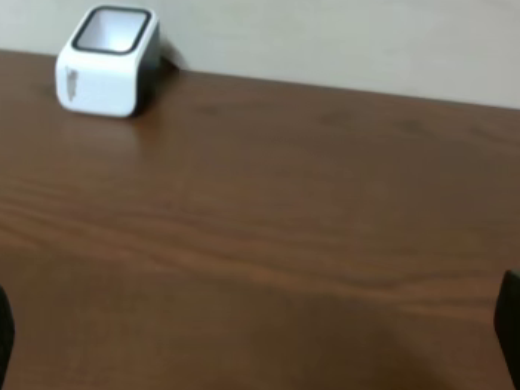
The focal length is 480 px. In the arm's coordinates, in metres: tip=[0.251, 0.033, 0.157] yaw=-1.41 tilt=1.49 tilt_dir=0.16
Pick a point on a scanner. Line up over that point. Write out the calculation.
Scanner: pixel (108, 61)
Where the gripper would land: below the image
Offset right in the image ≈ -0.136 m
Offset up in the image ≈ 0.386 m
Image right, in the arm's axes = (cos(yaw), sin(yaw)) = (cos(-1.41), sin(-1.41)) = (0.160, -0.987)
Image up, in the arm's axes = (-sin(yaw), cos(yaw)) = (0.987, 0.160)
Move = offset right * image right + offset up * image up = -0.136 * (0.160, -0.987) + 0.386 * (0.987, 0.160) = (0.359, 0.196) m
New position = tip + move = (0.251, 0.033) + (0.359, 0.196) = (0.610, 0.229) m
Distance to move = sqrt(0.359^2 + 0.196^2) = 0.409 m
Lined up before moving (within 0.02 m)? 0.409 >= 0.02, so no
